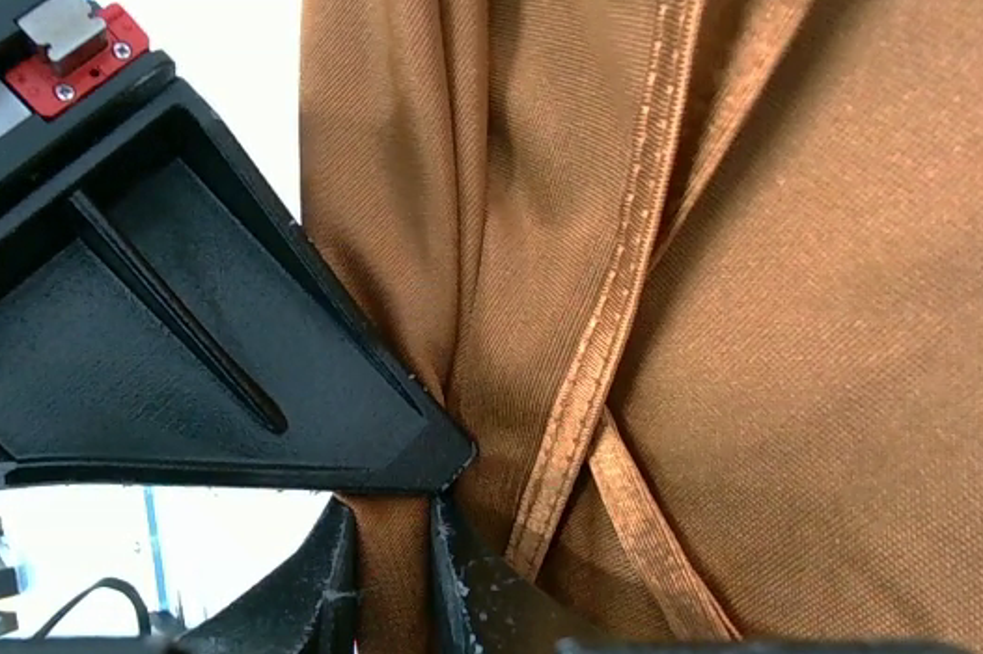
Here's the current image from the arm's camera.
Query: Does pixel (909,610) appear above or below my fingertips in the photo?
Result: below
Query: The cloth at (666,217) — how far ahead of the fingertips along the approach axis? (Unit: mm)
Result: 6
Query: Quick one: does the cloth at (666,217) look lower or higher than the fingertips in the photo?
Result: higher
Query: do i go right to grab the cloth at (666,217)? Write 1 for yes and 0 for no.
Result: 1
